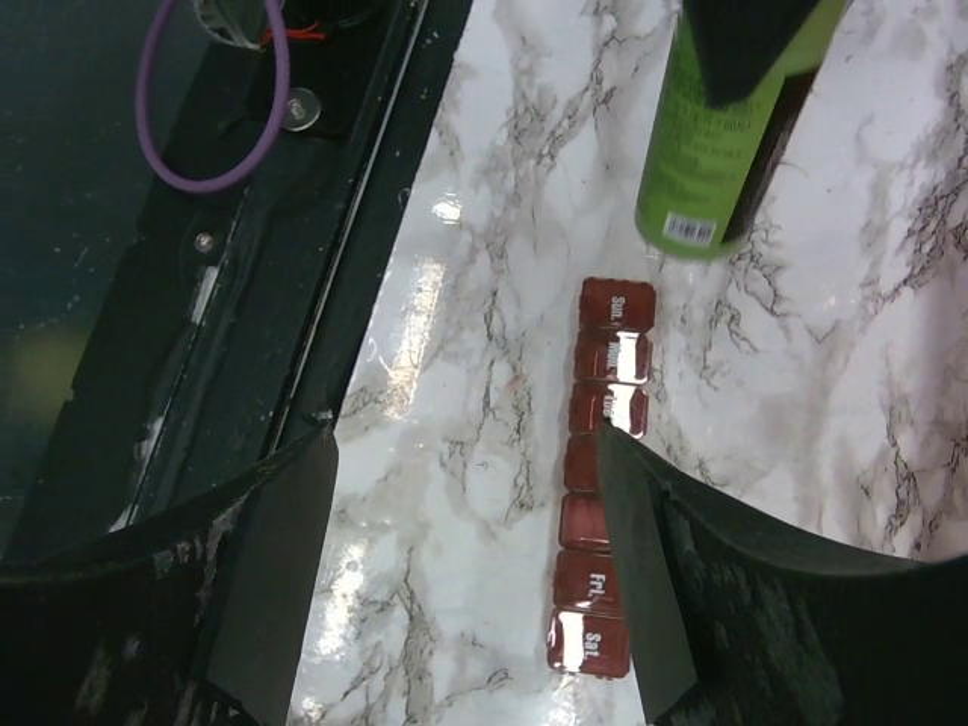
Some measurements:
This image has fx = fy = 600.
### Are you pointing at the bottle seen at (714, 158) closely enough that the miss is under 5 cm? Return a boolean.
False

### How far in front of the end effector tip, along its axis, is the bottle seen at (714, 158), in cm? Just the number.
11.2

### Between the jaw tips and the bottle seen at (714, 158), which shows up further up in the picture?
The bottle seen at (714, 158)

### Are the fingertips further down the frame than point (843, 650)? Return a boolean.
False

